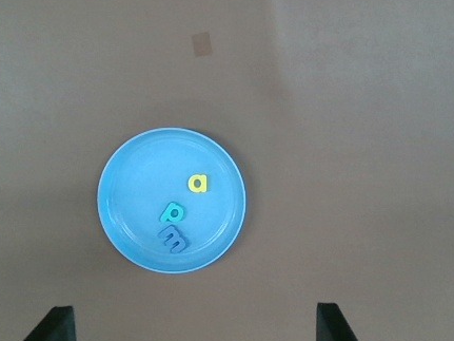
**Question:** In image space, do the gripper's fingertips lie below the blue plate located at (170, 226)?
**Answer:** Yes.

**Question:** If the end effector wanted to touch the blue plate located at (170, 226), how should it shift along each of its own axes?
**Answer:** 0.064 m left / 0.068 m down / 0.396 m forward.

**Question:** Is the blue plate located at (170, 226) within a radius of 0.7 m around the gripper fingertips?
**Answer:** Yes.

